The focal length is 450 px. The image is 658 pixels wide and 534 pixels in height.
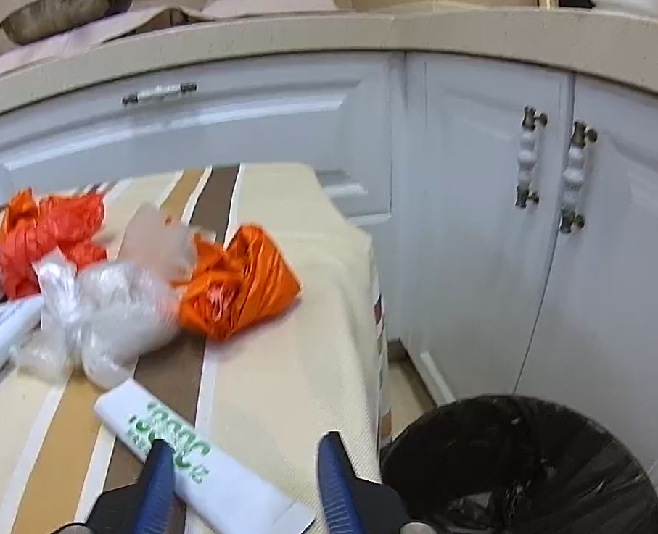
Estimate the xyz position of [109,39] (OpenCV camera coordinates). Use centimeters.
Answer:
(-33.6, -39.9, 61.0)

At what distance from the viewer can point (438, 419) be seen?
14.73 inches

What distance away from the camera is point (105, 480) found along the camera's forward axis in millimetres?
120

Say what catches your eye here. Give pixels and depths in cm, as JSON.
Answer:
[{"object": "black-lined bin", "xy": [529, 499], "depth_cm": 37.9}]

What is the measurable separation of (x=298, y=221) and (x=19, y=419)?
218mm

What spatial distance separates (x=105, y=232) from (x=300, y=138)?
489mm

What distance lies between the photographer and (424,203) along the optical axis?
0.786m

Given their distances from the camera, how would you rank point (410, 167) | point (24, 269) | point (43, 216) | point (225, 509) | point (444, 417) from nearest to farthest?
point (225, 509) < point (24, 269) < point (43, 216) < point (444, 417) < point (410, 167)

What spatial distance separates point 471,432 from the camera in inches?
15.44

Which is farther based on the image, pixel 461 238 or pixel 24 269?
pixel 461 238

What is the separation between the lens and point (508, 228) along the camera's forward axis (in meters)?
0.548

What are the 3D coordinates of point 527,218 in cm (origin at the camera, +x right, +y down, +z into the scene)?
(24.4, -6.6, 50.5)

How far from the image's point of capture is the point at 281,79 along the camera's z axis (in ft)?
2.256

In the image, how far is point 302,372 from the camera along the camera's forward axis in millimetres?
169

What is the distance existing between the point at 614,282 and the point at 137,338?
0.425 meters

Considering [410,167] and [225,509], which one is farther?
[410,167]

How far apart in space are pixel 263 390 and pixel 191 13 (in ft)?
2.287

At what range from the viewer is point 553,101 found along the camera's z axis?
1.357 ft
